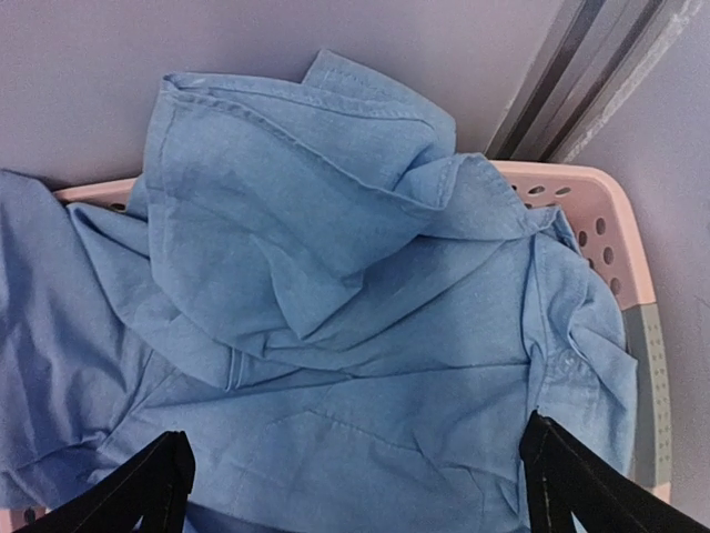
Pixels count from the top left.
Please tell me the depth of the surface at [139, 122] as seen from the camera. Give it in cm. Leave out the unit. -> 13.1
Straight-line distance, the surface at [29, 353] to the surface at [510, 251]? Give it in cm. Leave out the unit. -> 23.6
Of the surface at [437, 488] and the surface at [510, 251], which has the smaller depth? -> surface at [437, 488]
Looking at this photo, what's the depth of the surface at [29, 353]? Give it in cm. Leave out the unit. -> 12.8
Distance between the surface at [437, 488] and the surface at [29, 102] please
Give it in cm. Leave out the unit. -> 23.7
